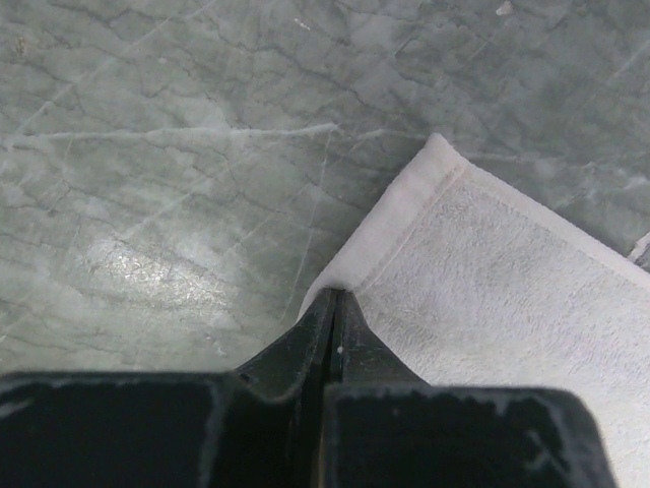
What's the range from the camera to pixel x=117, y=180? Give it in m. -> 0.137 metres
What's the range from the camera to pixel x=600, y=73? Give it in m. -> 0.132 metres
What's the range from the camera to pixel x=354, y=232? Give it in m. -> 0.146 metres
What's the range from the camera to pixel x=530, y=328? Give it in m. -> 0.161 metres
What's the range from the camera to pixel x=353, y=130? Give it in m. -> 0.135 metres
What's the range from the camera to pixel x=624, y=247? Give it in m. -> 0.154 metres
